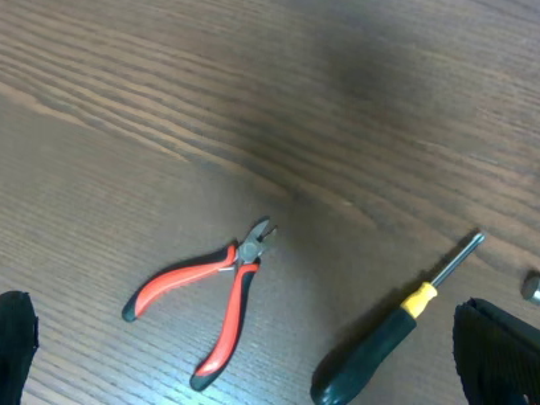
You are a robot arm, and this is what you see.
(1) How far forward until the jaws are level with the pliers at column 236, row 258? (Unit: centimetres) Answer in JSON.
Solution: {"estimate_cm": 15.4}
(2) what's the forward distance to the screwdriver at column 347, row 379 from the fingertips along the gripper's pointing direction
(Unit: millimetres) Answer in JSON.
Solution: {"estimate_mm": 101}
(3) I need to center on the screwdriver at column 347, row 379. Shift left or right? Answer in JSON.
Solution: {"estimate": "right"}
